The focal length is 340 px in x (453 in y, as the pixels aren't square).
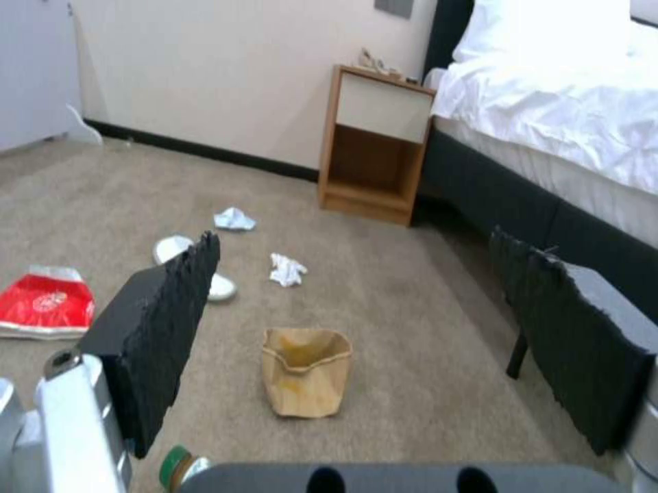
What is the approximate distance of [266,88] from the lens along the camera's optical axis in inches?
62.38

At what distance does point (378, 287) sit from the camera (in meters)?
1.017

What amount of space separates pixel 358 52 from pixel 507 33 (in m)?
0.620

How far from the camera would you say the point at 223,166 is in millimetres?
1606

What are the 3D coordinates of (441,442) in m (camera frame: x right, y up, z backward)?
(0.207, -0.267, -0.615)

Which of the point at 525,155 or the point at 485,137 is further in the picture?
the point at 485,137

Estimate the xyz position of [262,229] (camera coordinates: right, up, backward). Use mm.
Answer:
(-229, 51, -1164)

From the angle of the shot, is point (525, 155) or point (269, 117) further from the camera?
point (269, 117)

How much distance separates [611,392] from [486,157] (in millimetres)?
1035

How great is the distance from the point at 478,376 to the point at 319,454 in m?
0.436

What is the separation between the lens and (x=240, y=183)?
1472 millimetres

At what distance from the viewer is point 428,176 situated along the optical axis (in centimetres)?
141.0

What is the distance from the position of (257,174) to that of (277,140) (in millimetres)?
168

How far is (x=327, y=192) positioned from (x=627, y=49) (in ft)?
4.047

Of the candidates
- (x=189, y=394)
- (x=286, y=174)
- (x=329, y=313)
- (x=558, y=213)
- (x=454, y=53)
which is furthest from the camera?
(x=286, y=174)

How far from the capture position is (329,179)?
5.062 ft

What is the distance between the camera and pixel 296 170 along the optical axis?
1715mm

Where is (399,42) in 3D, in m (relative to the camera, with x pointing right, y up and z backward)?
(0.328, 0.724, -1.557)

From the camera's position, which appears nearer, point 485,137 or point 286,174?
point 485,137

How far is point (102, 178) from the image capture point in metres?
1.215

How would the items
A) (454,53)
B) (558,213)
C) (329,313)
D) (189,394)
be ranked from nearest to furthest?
(189,394)
(558,213)
(329,313)
(454,53)

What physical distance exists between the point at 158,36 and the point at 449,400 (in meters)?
1.589

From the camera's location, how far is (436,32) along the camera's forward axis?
4.797 ft
